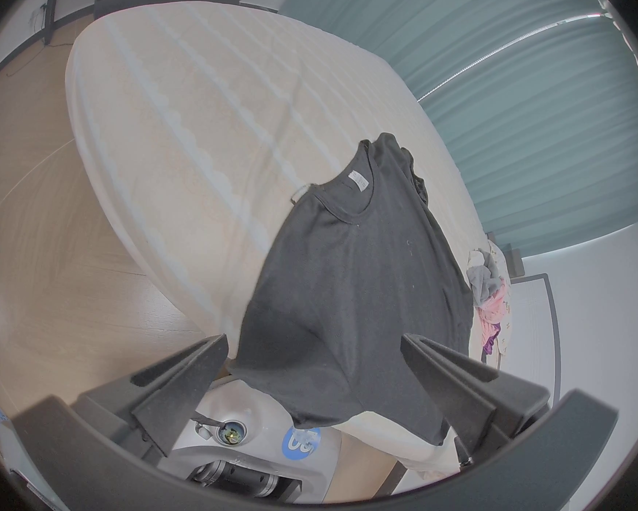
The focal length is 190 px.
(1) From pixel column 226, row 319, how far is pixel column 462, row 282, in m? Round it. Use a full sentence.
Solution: The vector from pixel column 226, row 319 to pixel column 462, row 282 has a length of 0.57m.
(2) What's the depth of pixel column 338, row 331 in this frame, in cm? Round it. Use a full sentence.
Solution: The camera sees pixel column 338, row 331 at a depth of 19cm.
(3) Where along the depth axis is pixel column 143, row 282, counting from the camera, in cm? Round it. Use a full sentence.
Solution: The range from the camera to pixel column 143, row 282 is 38cm.
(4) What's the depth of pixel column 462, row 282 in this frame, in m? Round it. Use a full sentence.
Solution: Pixel column 462, row 282 has a depth from the camera of 0.45m.
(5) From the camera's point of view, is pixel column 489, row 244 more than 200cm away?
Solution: nope
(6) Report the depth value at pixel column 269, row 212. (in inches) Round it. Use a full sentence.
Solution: Pixel column 269, row 212 lies at roughly 7in from the camera.
